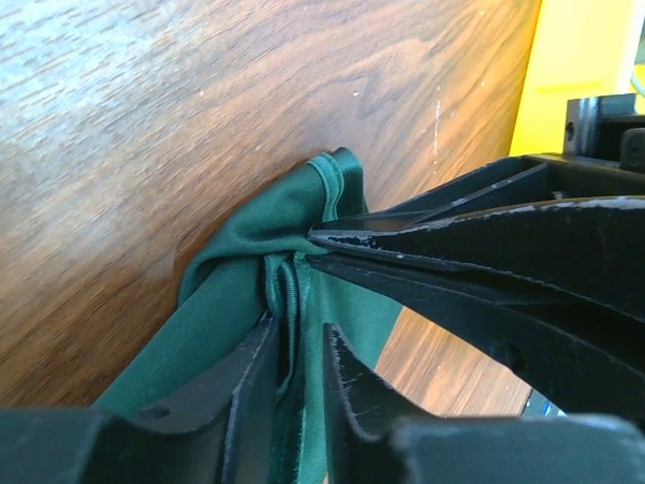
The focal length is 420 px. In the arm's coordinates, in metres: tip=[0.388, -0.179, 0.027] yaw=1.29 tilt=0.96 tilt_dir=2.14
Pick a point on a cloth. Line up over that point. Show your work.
Cloth: at (252, 270)
Spot straight below the gripper: (272, 319)
Error right in the image ≈ -0.012 m
Error up in the image ≈ 0.021 m
Image right, in the arm's axes = (cos(yaw), sin(yaw)) = (cos(1.29), sin(1.29)) = (0.277, 0.961)
Image up, in the arm's axes = (-sin(yaw), cos(yaw)) = (-0.961, 0.277)
Move = error right · image right + error up · image up = -0.012 · (0.277, 0.961) + 0.021 · (-0.961, 0.277) = (-0.024, -0.006) m
New position = tip + move = (0.388, -0.179) + (-0.024, -0.006) = (0.364, -0.185) m
Distance to move = √((-0.024)² + (-0.006)²) = 0.025 m
Lined up to begin with (within 0.02 m)? 0.025 ≥ 0.02, so no
